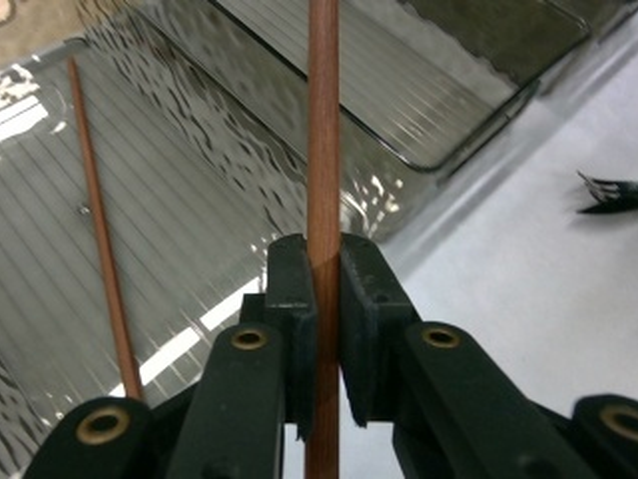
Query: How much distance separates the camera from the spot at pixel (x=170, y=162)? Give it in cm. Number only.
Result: 25.8
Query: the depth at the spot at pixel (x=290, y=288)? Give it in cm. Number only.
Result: 8.2
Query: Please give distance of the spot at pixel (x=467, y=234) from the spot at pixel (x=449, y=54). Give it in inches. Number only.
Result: 5.4
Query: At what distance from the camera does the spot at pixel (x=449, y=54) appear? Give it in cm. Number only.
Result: 31.6
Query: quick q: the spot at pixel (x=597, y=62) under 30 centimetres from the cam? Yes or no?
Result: No
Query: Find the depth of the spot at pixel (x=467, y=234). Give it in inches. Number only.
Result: 10.5
